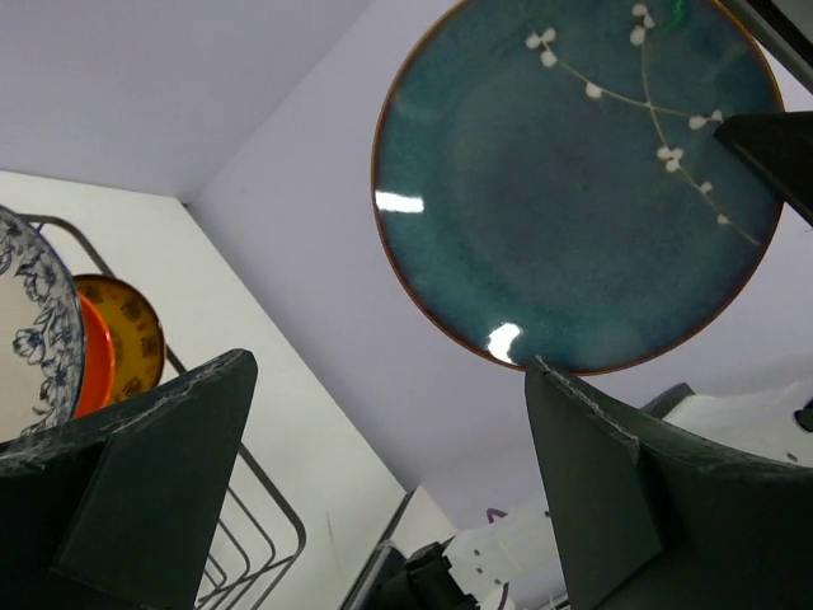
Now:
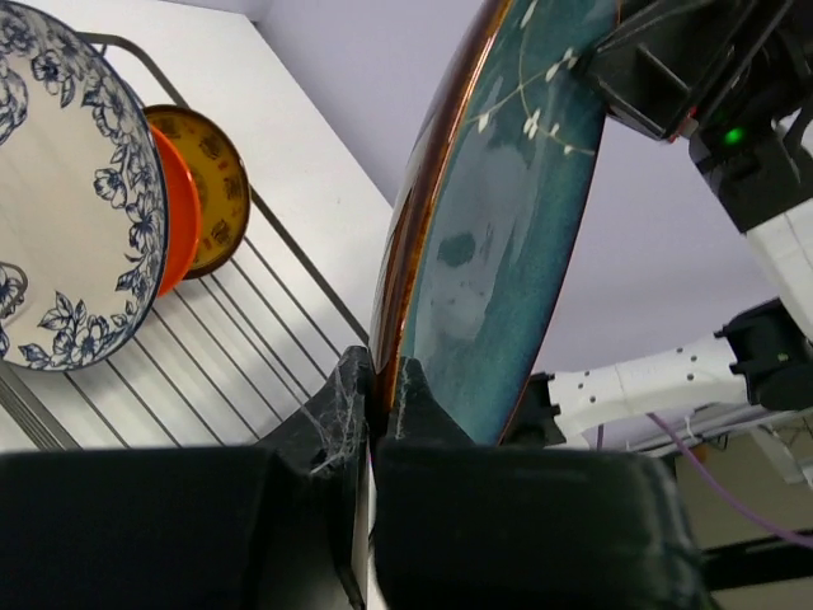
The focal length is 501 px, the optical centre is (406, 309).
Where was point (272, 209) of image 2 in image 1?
[187, 367]
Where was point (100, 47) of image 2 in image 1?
[38, 225]
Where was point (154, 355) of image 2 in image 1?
hidden
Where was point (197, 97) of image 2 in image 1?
[123, 267]
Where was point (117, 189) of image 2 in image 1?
[36, 347]
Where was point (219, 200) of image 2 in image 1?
[134, 358]
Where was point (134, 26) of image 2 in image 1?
[70, 208]
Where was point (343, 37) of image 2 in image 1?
[265, 218]
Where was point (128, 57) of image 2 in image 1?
[63, 234]
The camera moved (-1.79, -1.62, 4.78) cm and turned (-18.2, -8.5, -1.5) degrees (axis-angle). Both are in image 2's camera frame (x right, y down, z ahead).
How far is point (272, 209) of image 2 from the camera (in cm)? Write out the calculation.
In image 1: (187, 367)
Lens distortion: small
With the camera's turn undone = (187, 367) rotated by (18.2, 8.5, 1.5) degrees = (269, 202)
Disparity in y = 202 - 209 = -7 px, too small to triangulate
Depth ≈ 63.9 cm
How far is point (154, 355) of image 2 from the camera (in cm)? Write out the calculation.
In image 1: hidden, so can't triangulate
Depth ≈ 42.9 cm
